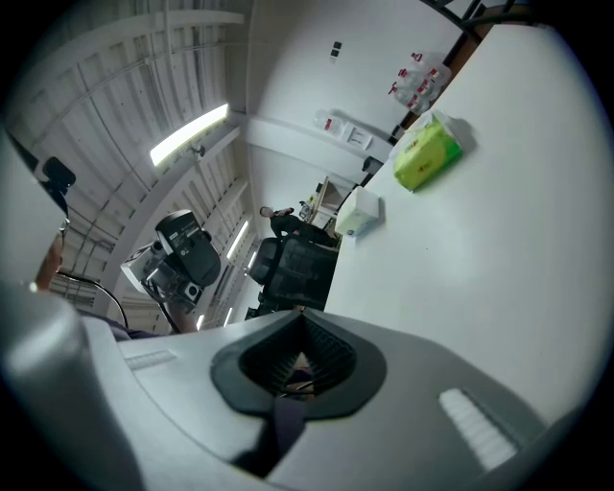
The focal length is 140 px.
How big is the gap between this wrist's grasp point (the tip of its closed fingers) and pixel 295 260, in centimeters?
90.4

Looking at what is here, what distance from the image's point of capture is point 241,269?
4033 millimetres

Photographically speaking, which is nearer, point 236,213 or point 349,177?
point 349,177

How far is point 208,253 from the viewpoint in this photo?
0.195 meters

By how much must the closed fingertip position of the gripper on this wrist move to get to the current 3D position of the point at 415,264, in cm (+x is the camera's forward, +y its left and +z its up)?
(10.2, -19.4, 1.4)

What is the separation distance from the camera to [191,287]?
21.9 centimetres

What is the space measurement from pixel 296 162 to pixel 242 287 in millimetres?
3586

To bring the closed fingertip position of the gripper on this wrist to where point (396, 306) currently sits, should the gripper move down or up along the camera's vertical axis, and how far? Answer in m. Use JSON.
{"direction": "down", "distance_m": 0.059}

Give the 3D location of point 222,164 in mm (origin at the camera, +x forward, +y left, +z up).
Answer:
(2681, 1798, 1669)

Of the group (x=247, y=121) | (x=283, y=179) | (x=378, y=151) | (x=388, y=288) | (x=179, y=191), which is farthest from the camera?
(x=283, y=179)

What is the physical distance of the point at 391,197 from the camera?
34.8cm

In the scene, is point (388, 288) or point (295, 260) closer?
point (388, 288)

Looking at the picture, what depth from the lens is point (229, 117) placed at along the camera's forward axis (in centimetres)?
207.1

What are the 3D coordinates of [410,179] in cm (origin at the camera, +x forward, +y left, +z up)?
(24.6, -21.5, 12.6)

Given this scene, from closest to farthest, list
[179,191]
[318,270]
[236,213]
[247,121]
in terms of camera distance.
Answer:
[318,270]
[179,191]
[247,121]
[236,213]

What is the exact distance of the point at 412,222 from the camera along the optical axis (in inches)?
9.80

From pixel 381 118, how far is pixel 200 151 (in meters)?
2.571

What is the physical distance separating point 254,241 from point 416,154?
4.537 metres

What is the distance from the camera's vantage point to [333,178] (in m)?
2.855

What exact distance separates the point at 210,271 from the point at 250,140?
3.150 meters

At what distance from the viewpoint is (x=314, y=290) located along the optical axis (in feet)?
3.113

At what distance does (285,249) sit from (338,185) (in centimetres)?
245.3

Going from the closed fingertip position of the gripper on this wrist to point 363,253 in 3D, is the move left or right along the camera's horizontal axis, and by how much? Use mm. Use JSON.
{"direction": "right", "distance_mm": 172}

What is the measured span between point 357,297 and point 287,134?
108.81 inches

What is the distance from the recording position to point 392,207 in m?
0.329

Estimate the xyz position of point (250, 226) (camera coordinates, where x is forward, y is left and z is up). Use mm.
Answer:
(4437, 1723, 462)

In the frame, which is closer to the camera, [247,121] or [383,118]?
[383,118]
